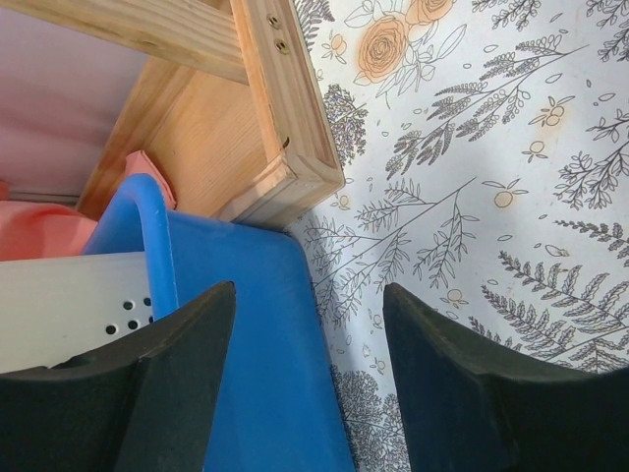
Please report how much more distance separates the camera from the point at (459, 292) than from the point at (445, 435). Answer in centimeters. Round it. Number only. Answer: 12
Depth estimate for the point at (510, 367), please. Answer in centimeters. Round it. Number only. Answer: 7
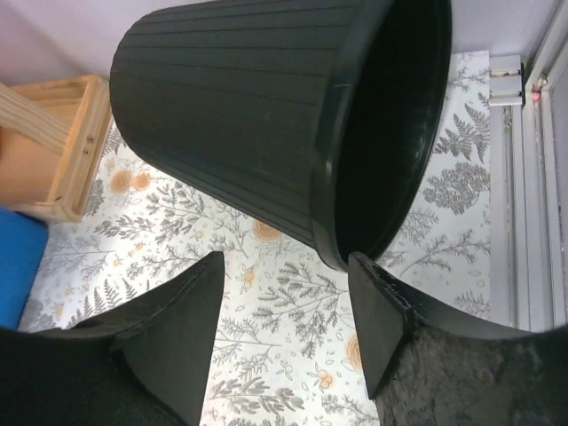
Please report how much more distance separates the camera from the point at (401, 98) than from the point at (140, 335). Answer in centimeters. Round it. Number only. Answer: 30
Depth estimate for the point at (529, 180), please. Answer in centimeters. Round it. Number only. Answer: 39
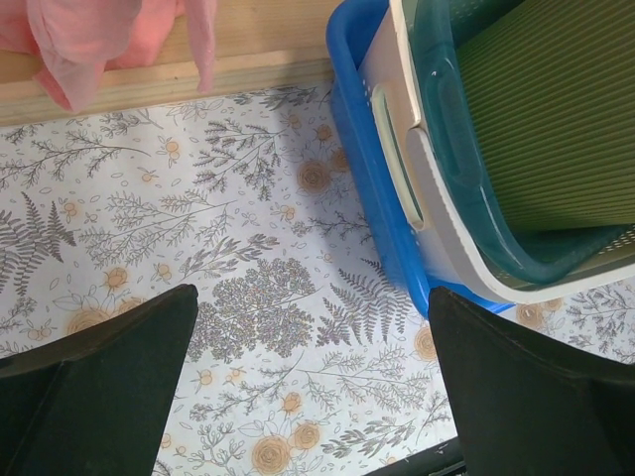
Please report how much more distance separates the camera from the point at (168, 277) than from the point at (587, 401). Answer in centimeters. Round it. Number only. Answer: 34
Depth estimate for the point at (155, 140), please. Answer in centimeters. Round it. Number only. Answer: 41
